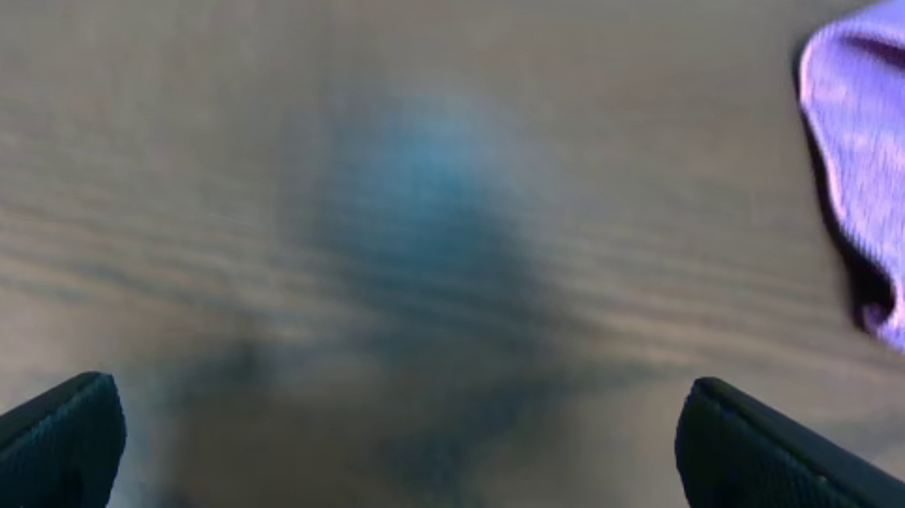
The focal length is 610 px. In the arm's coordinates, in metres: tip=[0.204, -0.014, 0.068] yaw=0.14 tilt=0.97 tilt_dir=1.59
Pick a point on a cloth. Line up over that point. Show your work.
Cloth: pixel (896, 64)
Going straight down, the gripper lands at: (335, 454)
Error right in the image ≈ 0.246 m
Error up in the image ≈ 0.167 m
Image right, in the arm's axes = (cos(yaw), sin(yaw)) = (cos(0.14), sin(0.14)) = (0.990, 0.140)
Image up, in the arm's axes = (-sin(yaw), cos(yaw)) = (-0.140, 0.990)
Move = error right · image right + error up · image up = 0.246 · (0.990, 0.140) + 0.167 · (-0.140, 0.990) = (0.220, 0.200) m
Target = tip + move = (0.204, -0.014) + (0.220, 0.200) = (0.424, 0.186) m
Distance to move = √(0.220² + 0.200²) = 0.297 m
Lined up before the move (within 0.02 m)? 0.297 ≥ 0.02, so no
